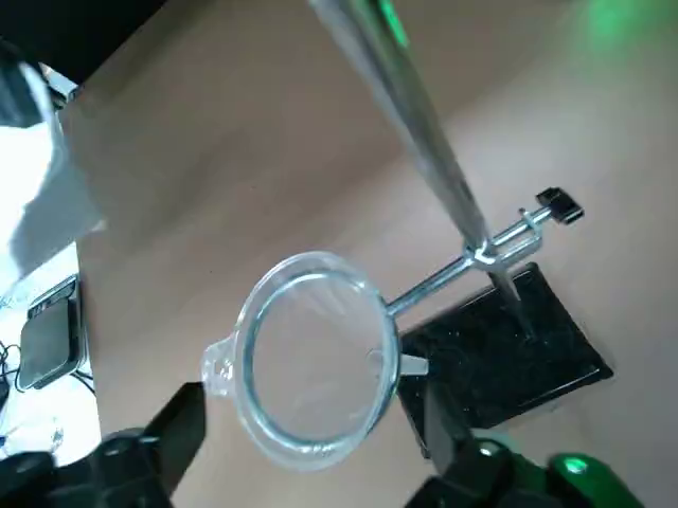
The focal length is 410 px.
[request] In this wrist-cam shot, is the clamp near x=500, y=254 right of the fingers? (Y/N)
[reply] Y.
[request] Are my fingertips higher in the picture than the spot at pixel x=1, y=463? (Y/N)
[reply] Y.
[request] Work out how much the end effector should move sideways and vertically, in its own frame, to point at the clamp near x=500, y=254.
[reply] 2.7 inches to the right; 2.1 inches up.
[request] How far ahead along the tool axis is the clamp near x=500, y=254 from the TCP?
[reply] Approximately 0.3 inches.
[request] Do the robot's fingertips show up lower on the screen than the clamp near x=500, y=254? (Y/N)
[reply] Y.
